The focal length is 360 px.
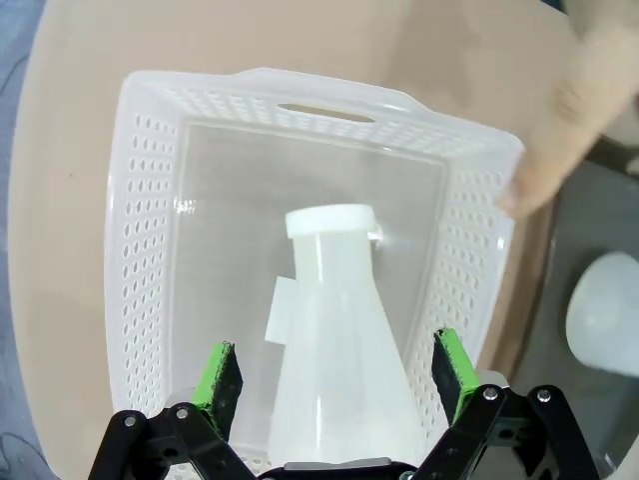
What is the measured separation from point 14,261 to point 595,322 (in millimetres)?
494

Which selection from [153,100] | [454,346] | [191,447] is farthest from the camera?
[153,100]

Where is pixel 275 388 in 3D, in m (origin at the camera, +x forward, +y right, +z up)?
(0.266, -0.034, -0.112)

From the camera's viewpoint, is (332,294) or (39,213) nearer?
(332,294)

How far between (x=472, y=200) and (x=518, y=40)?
0.15 m

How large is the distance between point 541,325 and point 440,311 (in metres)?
0.12

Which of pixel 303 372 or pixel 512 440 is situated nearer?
pixel 512 440

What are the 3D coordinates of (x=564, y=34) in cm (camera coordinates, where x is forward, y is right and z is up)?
(22.6, 21.5, 18.4)

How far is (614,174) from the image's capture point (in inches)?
9.63

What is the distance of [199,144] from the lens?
0.23 metres

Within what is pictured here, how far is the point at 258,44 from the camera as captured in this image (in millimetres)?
223

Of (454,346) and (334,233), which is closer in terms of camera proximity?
(454,346)

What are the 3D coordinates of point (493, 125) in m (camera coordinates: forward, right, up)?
(0.238, 0.130, 0.089)

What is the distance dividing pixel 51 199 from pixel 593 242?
0.46 metres

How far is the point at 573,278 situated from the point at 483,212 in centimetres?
15.0

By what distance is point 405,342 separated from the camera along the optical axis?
26.3 cm

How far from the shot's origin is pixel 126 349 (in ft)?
0.64

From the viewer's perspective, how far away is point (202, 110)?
0.21 metres

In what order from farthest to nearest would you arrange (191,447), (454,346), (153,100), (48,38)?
(48,38) > (153,100) > (454,346) > (191,447)

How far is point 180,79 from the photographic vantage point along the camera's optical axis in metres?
0.16

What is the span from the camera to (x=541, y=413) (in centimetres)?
7.9

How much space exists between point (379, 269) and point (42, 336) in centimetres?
29.9

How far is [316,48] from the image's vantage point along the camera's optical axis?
0.23 metres
